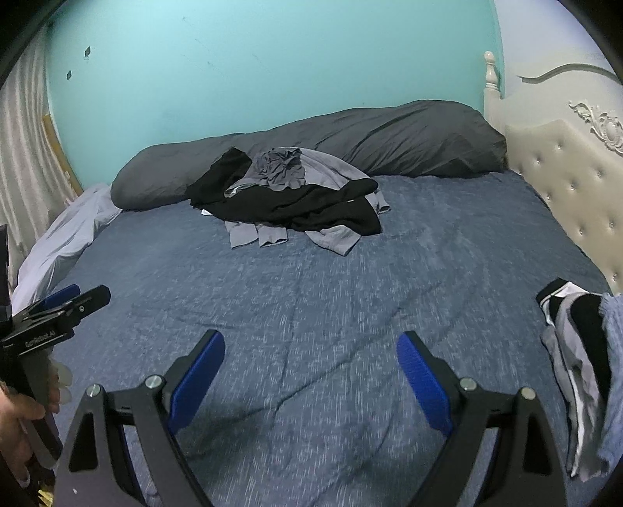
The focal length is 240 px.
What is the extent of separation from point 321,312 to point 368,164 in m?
0.56

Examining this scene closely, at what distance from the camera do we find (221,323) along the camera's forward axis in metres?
0.43

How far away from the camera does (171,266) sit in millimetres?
587

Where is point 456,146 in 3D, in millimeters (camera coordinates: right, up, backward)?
(506, 419, -643)

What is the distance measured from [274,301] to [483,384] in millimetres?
411

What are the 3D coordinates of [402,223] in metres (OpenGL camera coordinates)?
(0.239, 0.113, -0.586)

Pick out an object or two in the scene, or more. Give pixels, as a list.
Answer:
- crumpled pale grey sheet (62, 246)
- cream tufted headboard (565, 176)
- striped curtain (23, 156)

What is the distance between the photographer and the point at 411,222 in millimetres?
584

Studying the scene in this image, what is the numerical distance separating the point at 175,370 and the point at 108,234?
1.21m

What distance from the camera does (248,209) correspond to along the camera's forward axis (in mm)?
643

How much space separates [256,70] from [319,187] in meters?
0.68

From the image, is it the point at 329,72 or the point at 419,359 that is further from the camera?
the point at 329,72

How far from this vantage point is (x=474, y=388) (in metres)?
0.06

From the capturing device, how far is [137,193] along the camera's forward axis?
85.7cm

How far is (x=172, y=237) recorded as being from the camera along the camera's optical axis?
706 mm

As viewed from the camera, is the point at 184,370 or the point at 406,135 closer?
the point at 184,370

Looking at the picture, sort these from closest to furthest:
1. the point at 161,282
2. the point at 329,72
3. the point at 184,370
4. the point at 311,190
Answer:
the point at 184,370, the point at 161,282, the point at 311,190, the point at 329,72

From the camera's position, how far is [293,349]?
38.3 centimetres
